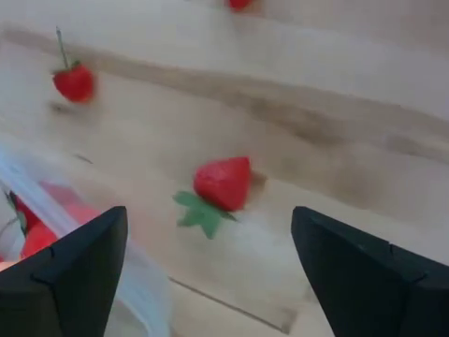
**Find the depth of the loose strawberry seen at <224, 182>.**
16.7 centimeters

**Sideways adjustment for the loose strawberry seen at <224, 182>?**
0.9 centimeters to the right

